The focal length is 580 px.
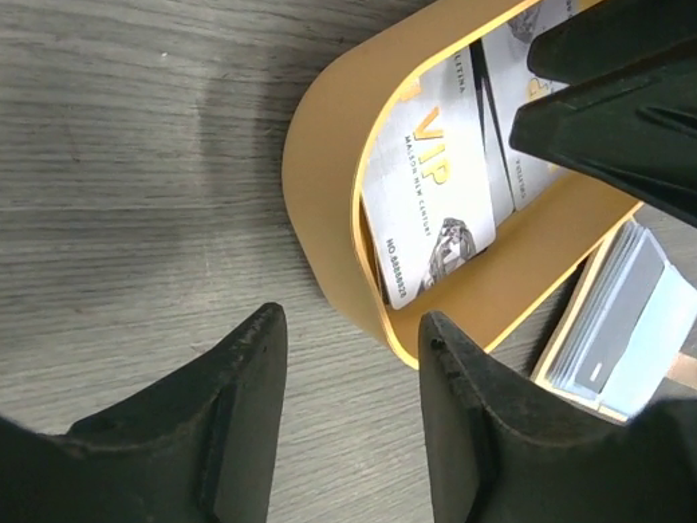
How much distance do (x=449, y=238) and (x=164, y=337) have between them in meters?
0.104

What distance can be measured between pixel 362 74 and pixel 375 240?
0.059 metres

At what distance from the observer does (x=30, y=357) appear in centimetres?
14.8

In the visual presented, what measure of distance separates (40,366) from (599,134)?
161 mm

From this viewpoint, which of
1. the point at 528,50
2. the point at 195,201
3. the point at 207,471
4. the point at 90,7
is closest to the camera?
the point at 207,471

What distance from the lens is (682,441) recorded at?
0.033 metres

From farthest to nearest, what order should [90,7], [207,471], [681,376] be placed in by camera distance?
[681,376], [90,7], [207,471]

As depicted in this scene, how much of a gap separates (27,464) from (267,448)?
7.8 centimetres

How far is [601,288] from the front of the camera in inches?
11.68

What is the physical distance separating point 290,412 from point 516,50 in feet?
0.503

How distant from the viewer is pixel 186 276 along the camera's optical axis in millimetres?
167

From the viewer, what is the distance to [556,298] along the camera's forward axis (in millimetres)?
297

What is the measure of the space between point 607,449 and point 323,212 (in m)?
0.117

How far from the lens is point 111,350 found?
6.32 inches

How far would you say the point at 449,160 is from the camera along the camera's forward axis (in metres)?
0.197

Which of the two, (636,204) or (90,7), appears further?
(636,204)

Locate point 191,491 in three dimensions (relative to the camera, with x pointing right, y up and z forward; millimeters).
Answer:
(-17, -25, 63)

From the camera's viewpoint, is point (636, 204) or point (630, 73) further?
point (636, 204)

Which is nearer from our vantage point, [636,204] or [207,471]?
[207,471]

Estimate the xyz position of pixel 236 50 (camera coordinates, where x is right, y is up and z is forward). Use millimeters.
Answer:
(-30, 56, 153)

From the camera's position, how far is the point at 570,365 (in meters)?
0.298

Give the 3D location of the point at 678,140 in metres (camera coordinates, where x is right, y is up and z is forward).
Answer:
(0.087, 0.032, 0.150)

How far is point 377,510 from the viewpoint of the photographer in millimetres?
261
